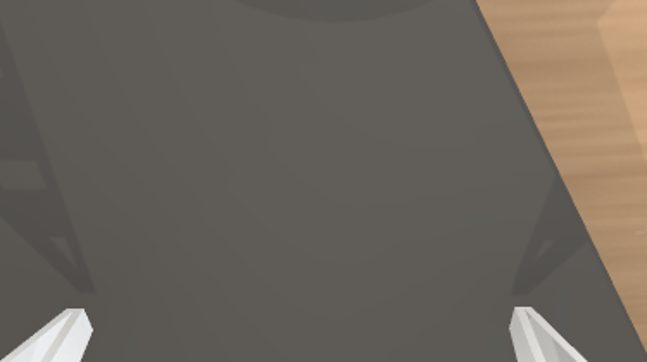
To line the gripper up with the box at (199, 178), it needs to move 1.6 cm left.
The approach depth from the fingertips to point (599, 62) is about 3.7 cm.
Relative to the end effector, point (599, 62) falls on the right.
